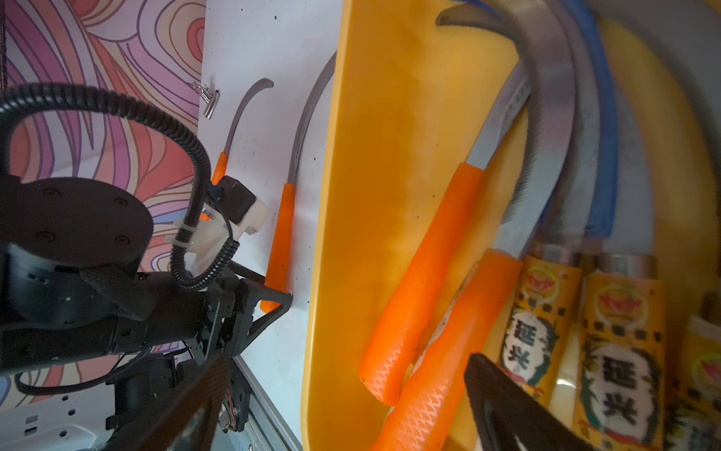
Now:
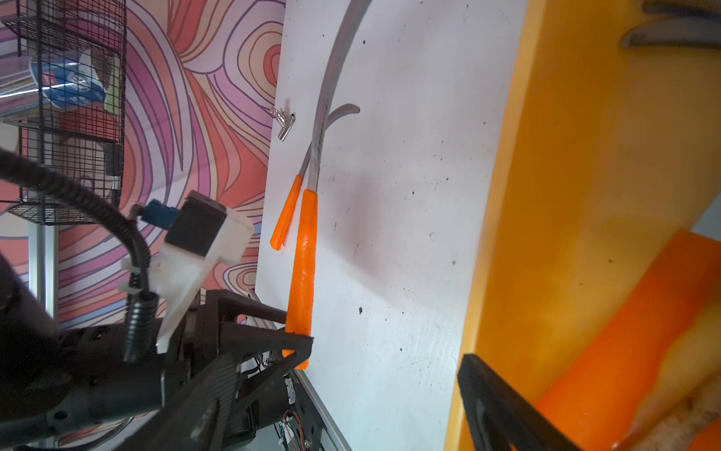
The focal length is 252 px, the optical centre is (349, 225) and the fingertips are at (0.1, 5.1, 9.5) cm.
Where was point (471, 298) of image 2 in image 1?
[319, 220]
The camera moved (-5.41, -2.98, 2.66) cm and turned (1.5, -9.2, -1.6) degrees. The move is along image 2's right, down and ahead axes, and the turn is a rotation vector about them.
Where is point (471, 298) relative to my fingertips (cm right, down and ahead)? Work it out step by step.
In image 1: (319, 220)
Lens distortion: small
Corrected for the turn = (319, 220) rotated by (-1.5, 9.2, 1.6) degrees = (360, 226)
Shift in x = 360 - 471 = -111 px
Pixels from centre = 360 - 349 = 11 px
Depth = (focal length * move right - pixels from centre * move ahead) / shift = (252 * (-5.41) - 11 * 2.66) / (-111) = (-1363.32 - 29.26) / (-111) = -1392.58 / (-111) = 12.5 cm
Right of the camera ≈ 6.1 cm
Down from the camera ≈ 3.4 cm
From the fingertips = (right, down, depth) - fingertips = (6.1, 3.4, 12.5) - (0.1, 5.1, 9.5) = (6.0, -1.7, 3.0) cm
Is that point where the fingertips would close? no
